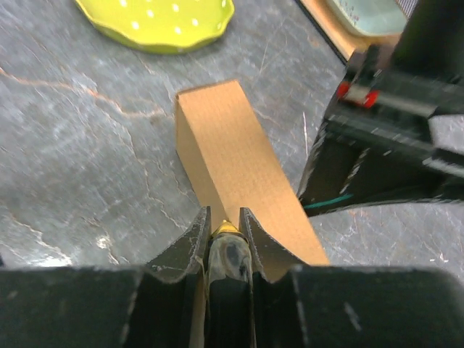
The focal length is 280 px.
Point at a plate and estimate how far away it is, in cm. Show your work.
Location: (148, 25)
Edges: (94, 26), (226, 26)
Size in the image = 226 - 94 = 132 px
Physical size ~ 14.6 cm
Depth = focal length * physical size / size in the image = 280 * 14.6 / 132 = 31.0 cm
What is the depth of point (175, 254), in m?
0.091
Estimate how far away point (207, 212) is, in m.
0.147
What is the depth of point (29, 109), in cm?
25.3
